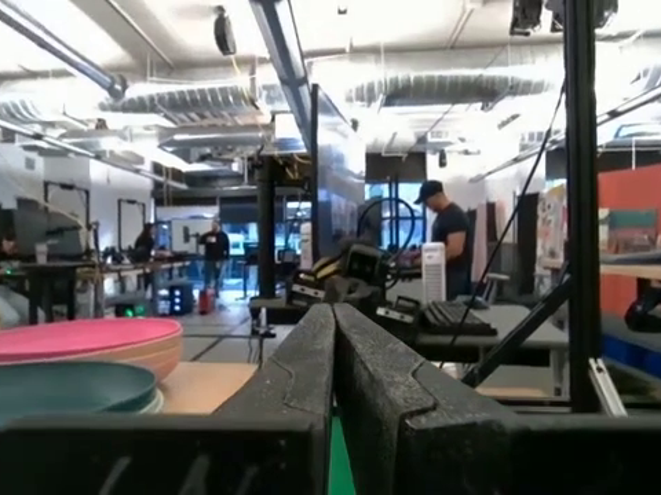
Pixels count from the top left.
The straight-line distance between the surface at (x=26, y=95) and the surface at (x=168, y=62) is 5 ft.
From the lens, the surface at (x=324, y=217) is about 4 ft away.
The surface at (x=24, y=62) lies at roughly 13 ft from the camera.
